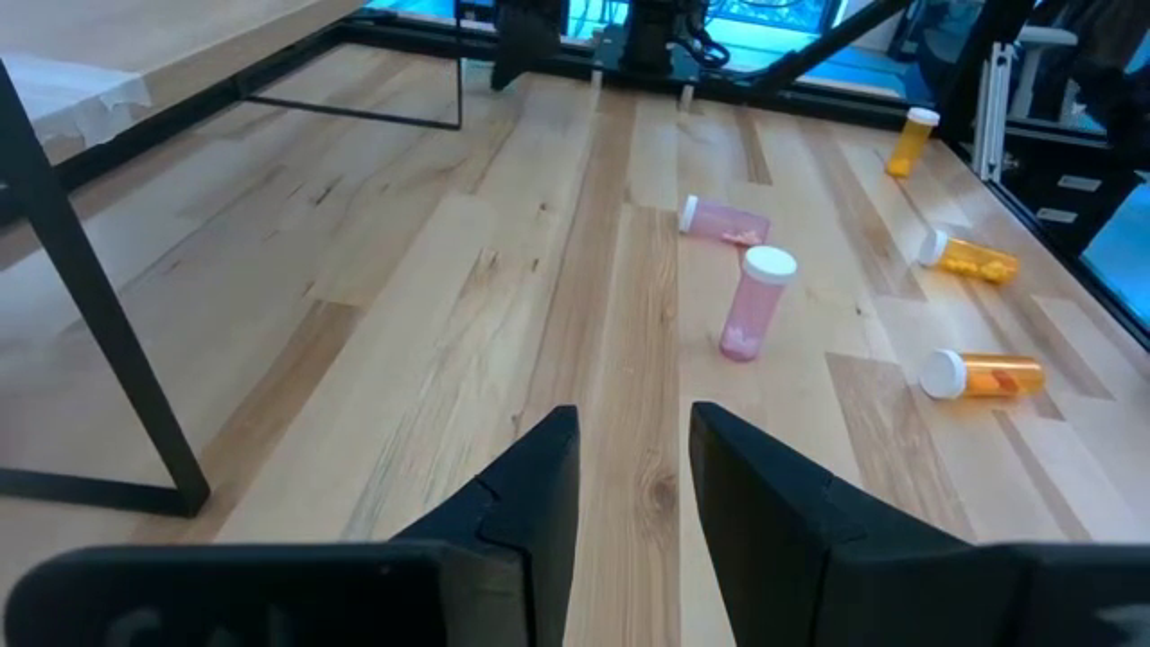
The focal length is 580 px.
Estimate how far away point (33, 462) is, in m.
0.228
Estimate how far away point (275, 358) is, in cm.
28.7
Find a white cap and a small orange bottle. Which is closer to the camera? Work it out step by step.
White cap: pixel (944, 369), depth ≈ 31.8 cm
Small orange bottle: pixel (967, 259), depth ≈ 43.3 cm
Depths: 31.8 < 43.3
Answer: white cap
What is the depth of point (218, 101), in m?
0.519
